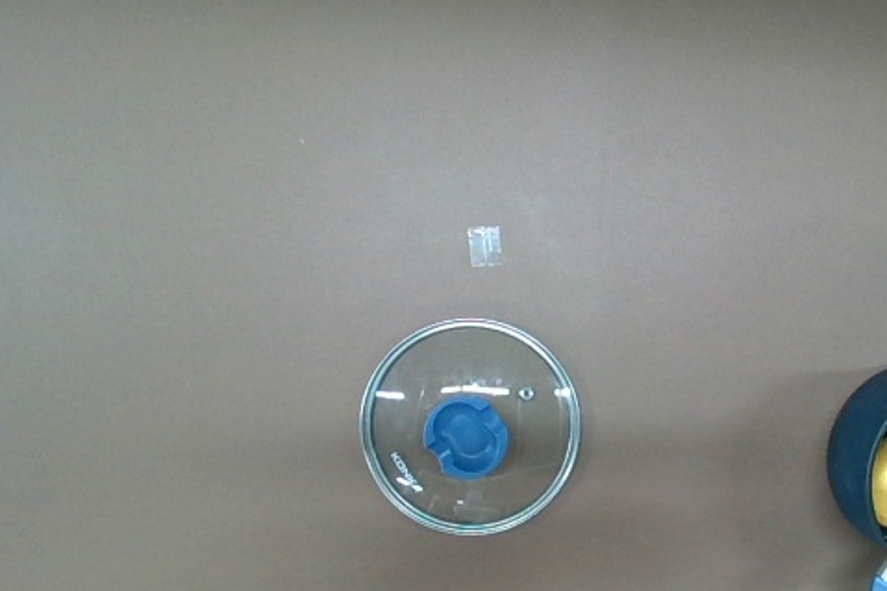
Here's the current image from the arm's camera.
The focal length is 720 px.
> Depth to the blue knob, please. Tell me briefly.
Seen from the camera, the blue knob lies at a depth of 522 mm.
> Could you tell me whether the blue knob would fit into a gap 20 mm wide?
Nope.
